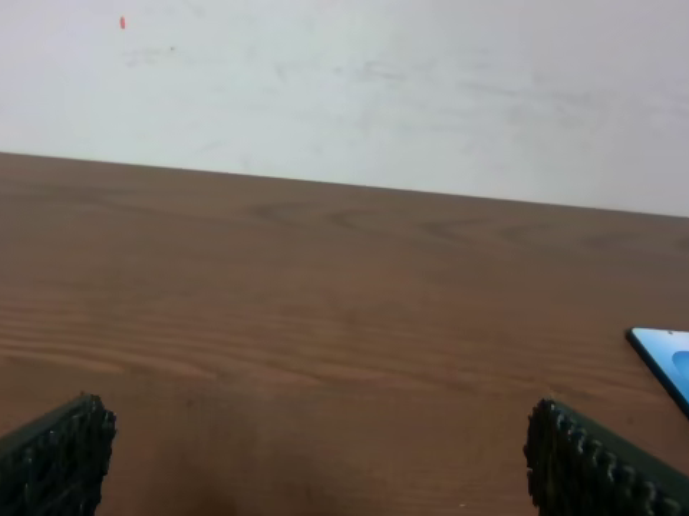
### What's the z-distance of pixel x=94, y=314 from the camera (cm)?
The depth is 34.2 cm.

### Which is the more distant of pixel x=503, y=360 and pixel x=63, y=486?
The farther one is pixel x=503, y=360.

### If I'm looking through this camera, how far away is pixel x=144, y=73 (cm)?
Estimated at 52.6 cm.

